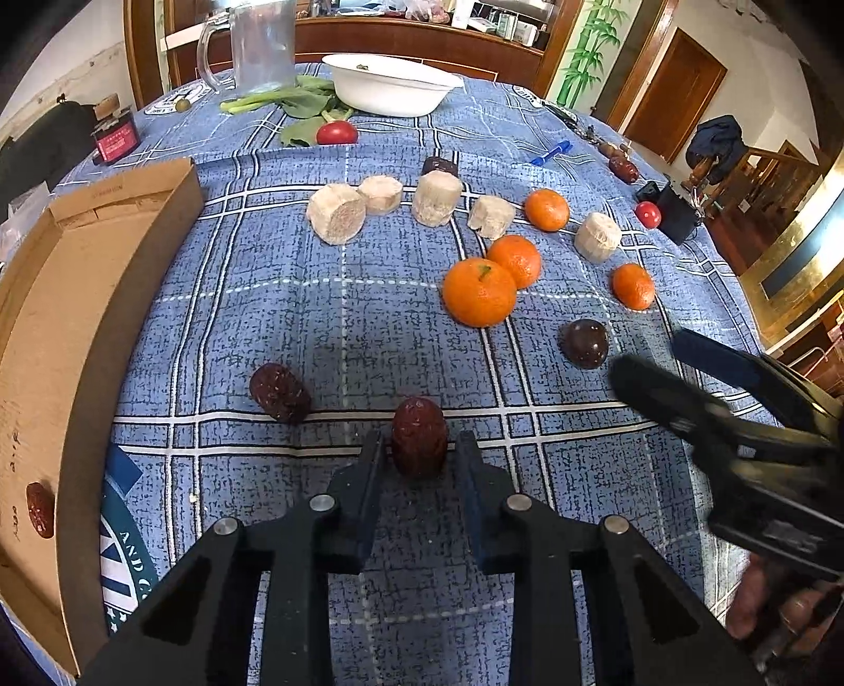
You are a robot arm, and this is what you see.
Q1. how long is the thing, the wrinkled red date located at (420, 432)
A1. Along its longest axis, the wrinkled red date located at (420, 432) measures 0.031m.

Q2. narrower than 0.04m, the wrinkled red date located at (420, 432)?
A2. Yes

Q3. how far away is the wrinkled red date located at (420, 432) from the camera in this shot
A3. Along the camera's viewing axis, the wrinkled red date located at (420, 432) is 0.117m out.

